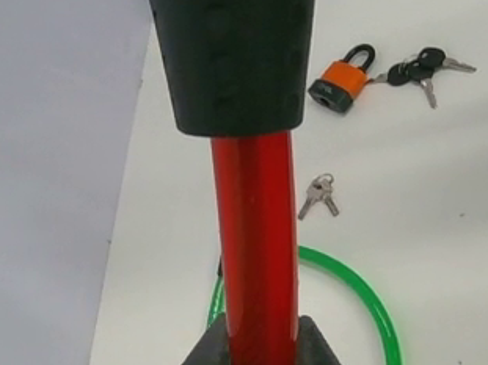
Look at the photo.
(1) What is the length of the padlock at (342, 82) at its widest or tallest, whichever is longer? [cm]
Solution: 7.2 cm
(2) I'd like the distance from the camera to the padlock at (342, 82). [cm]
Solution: 58.4 cm
